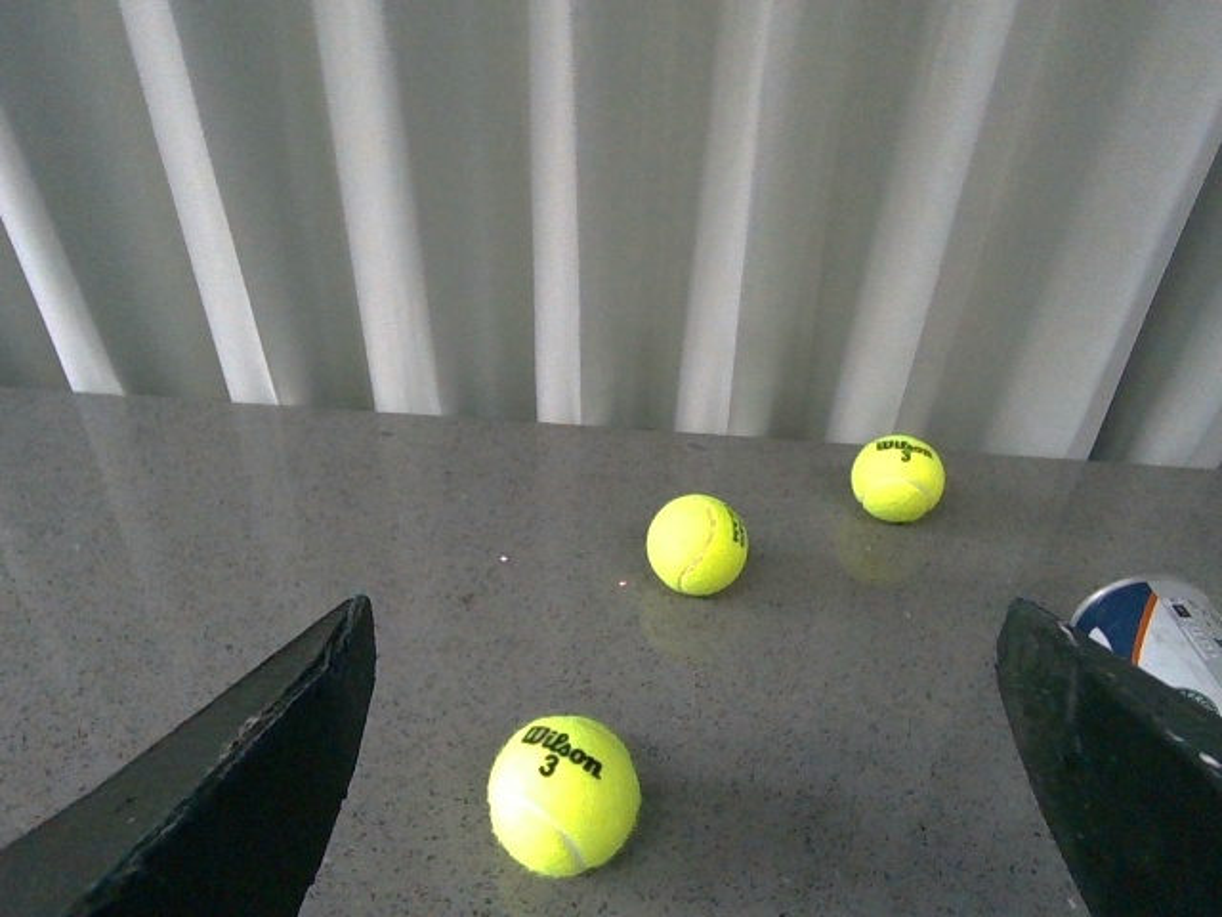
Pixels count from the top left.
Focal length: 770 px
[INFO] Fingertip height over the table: 26.4 cm
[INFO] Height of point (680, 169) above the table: 23.5 cm
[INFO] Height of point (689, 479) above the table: 0.0 cm
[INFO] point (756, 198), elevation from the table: 22.0 cm
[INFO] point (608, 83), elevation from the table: 29.5 cm
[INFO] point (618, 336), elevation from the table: 9.0 cm
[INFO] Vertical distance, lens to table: 33.3 cm
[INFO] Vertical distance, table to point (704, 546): 5.2 cm
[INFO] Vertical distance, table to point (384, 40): 31.5 cm
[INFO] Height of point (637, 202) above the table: 20.6 cm
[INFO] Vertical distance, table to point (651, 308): 11.6 cm
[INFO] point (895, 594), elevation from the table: 0.0 cm
